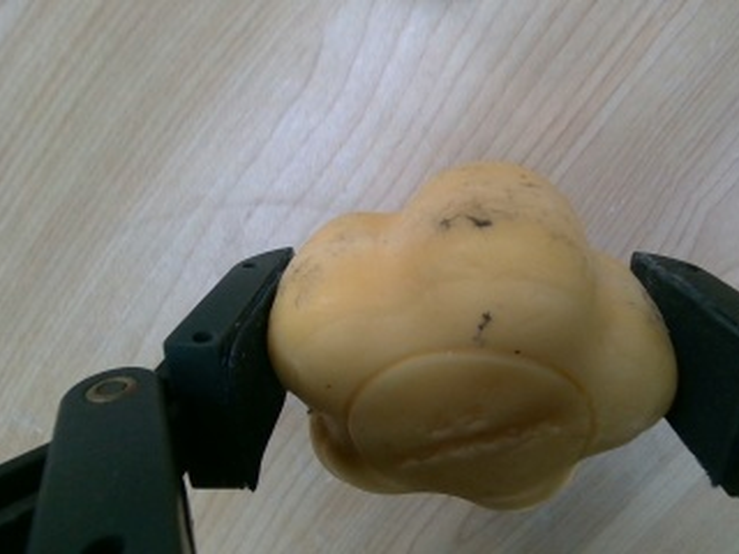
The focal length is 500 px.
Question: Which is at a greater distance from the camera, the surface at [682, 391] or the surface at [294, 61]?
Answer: surface at [294, 61]

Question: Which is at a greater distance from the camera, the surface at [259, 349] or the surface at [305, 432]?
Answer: surface at [305, 432]

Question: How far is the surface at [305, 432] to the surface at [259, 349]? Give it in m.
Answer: 0.098

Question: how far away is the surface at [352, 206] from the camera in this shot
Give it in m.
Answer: 0.149

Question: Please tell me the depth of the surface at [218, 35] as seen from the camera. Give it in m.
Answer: 0.146

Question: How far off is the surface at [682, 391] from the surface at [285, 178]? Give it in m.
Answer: 0.116

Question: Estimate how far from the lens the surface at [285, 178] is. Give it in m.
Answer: 0.150

